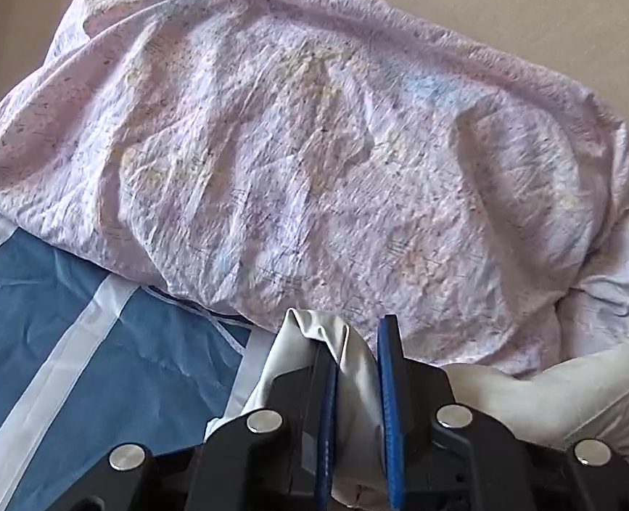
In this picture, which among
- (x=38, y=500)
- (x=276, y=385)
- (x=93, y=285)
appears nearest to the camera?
(x=276, y=385)

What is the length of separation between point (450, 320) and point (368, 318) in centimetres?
6.3

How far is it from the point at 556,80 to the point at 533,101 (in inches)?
1.15

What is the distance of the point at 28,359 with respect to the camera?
0.262 meters

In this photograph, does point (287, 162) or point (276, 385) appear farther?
point (287, 162)

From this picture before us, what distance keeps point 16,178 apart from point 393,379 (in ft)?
1.272

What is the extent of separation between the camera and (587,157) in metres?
0.352

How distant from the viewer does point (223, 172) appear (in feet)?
1.053

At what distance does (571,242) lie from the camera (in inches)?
14.12

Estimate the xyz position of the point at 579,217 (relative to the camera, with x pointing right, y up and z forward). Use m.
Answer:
(0.235, 0.031, 0.348)

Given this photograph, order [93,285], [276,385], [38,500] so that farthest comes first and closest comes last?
[93,285] → [38,500] → [276,385]

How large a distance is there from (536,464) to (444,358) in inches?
11.57

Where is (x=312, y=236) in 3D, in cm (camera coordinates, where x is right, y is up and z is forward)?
(-0.2, 1.3, 32.1)

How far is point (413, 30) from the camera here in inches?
12.78

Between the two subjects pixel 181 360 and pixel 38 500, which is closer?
pixel 38 500

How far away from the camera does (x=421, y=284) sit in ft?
1.064

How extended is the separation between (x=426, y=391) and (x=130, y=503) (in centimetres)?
6.1

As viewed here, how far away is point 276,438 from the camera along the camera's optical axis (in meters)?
0.076

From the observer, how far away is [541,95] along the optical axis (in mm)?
335

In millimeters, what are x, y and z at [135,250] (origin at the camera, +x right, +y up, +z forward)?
(-141, 2, 331)

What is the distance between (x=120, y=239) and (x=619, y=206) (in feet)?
1.539

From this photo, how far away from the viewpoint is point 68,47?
34.6cm

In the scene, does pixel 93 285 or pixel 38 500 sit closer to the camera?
pixel 38 500
